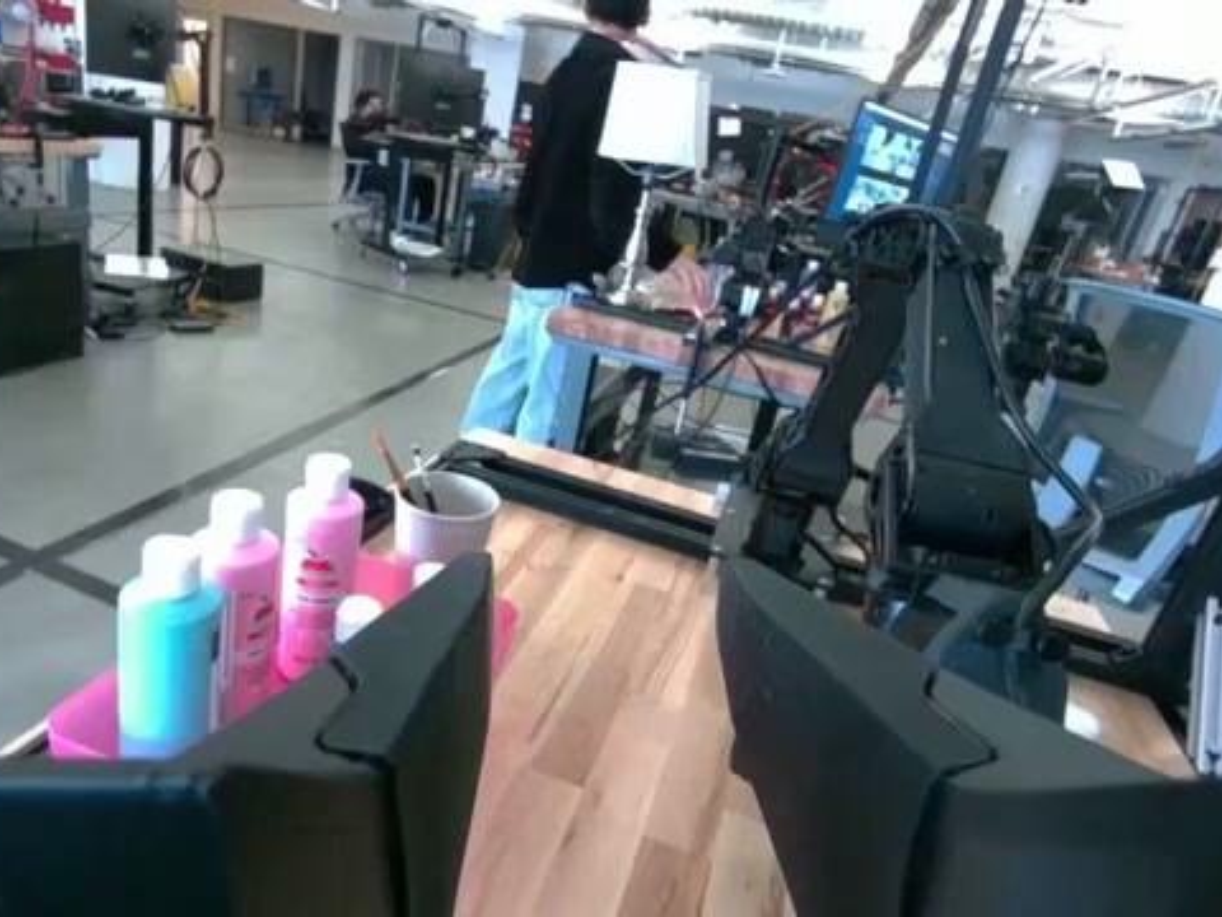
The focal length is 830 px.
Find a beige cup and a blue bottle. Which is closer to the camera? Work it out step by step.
Beige cup: at (444, 533), depth ~ 62.4 cm
Blue bottle: at (166, 599), depth ~ 40.4 cm
Comparison: 40.4 < 62.4
Closer: blue bottle
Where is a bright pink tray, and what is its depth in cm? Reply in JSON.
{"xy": [82, 724], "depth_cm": 43.1}
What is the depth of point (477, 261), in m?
5.985
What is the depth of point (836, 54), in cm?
482.1
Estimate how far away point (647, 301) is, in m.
2.067
